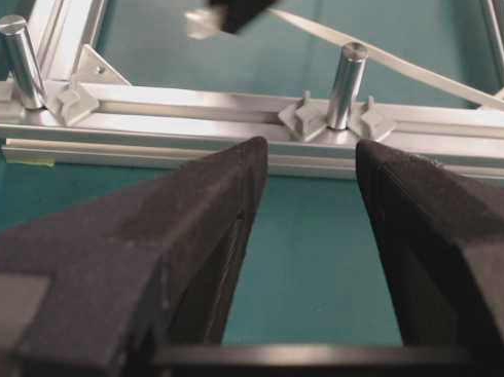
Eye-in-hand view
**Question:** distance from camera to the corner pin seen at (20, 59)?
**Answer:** Close to 286 mm.

